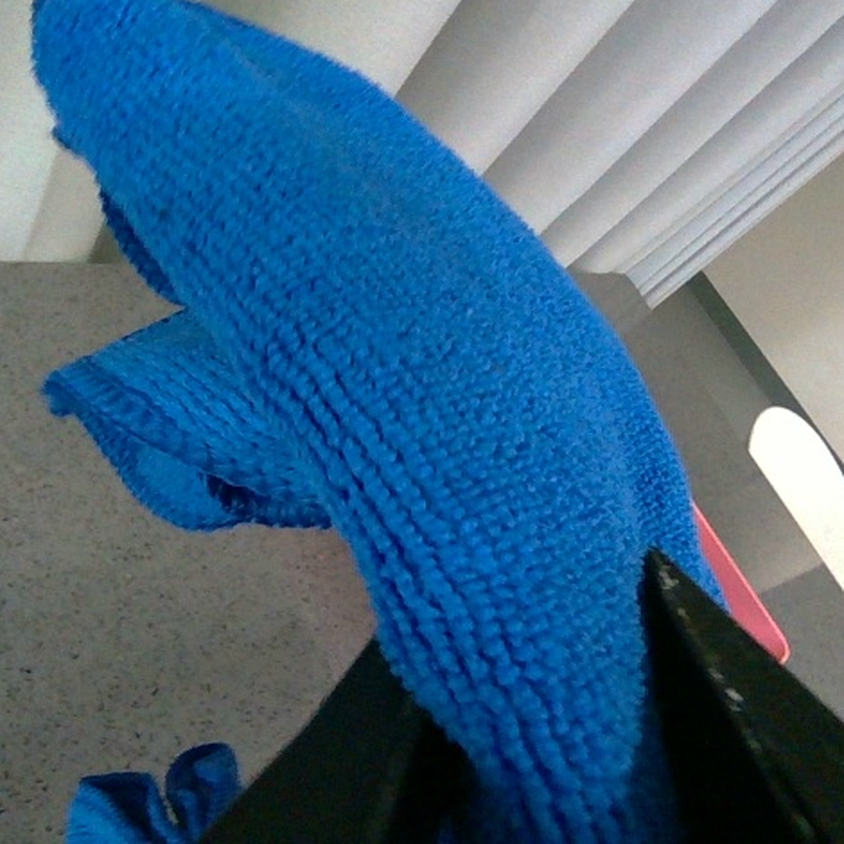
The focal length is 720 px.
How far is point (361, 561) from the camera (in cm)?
7.5
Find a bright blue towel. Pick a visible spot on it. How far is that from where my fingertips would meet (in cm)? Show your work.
Where the fingertips would meet: pixel (538, 575), depth ~ 10.2 cm
Bright blue towel: pixel (381, 367), depth ~ 8.0 cm
Forward = object depth - fingertip depth = 8.0 - 10.2 = -2.2 cm
Right of the fingertips ~ -1.9 cm
Down from the fingertips ~ -2.8 cm
Straight-line distance = sqrt(forward**2 + right**2 + down**2) = sqrt((-2.2)**2 + (-1.9)**2 + (-2.8)**2) = 4.0 cm
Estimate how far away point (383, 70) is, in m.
0.460
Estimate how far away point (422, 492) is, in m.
0.073
